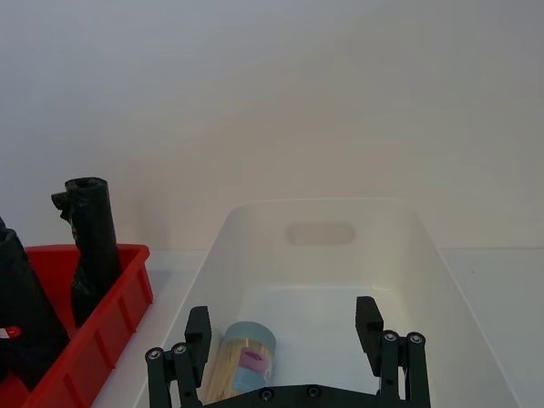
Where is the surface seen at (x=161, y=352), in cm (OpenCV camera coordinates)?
(-4.4, 5.9, 14.3)

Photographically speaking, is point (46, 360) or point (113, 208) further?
point (113, 208)

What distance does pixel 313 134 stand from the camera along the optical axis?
1.434 feet

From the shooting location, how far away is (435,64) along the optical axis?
38.3cm

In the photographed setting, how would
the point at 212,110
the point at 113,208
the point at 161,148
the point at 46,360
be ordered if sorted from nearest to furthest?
the point at 46,360 < the point at 212,110 < the point at 161,148 < the point at 113,208

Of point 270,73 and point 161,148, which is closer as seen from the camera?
point 270,73

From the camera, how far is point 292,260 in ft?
1.401

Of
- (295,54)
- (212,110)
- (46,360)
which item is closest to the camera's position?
(46,360)

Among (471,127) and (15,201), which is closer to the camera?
(471,127)

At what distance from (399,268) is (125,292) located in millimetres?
293

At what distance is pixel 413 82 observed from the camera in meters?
0.395

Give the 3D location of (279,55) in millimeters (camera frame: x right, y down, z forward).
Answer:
(8, -167, 400)

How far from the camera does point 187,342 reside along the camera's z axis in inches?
5.98

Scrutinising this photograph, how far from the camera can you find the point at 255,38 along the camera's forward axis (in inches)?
15.54

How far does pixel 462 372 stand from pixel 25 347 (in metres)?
0.335

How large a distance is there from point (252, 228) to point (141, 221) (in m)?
0.212

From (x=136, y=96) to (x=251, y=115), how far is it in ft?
0.480

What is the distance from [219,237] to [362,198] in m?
0.157

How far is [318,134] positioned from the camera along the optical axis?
1.431 ft

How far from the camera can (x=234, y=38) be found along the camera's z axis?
0.397 metres

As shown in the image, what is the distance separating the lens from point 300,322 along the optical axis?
38.6 cm

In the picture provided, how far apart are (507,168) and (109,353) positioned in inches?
19.10

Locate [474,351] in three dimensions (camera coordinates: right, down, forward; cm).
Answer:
(12.8, 9.3, 22.4)
